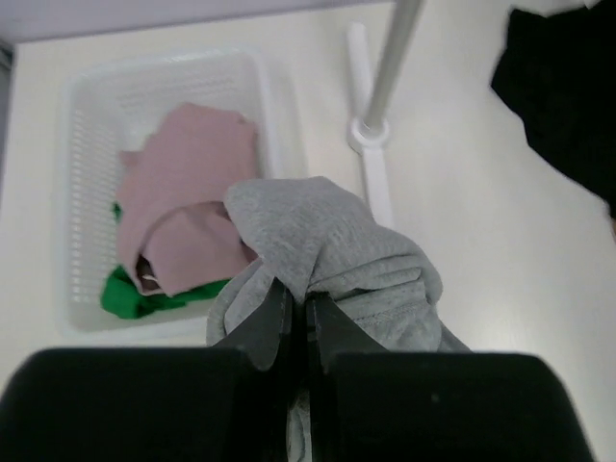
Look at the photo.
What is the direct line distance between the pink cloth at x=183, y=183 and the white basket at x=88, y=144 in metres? 0.154 meters.
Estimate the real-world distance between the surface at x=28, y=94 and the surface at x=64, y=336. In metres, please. 0.432 meters.
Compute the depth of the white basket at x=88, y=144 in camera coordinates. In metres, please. 0.483 meters.
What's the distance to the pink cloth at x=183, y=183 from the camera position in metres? 0.444 meters.
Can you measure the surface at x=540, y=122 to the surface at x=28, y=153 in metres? 0.765 meters.
